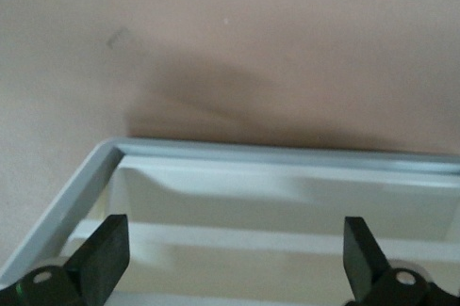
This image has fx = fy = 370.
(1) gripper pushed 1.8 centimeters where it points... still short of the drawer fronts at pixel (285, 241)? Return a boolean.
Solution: True
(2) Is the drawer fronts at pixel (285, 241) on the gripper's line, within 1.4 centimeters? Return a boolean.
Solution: False
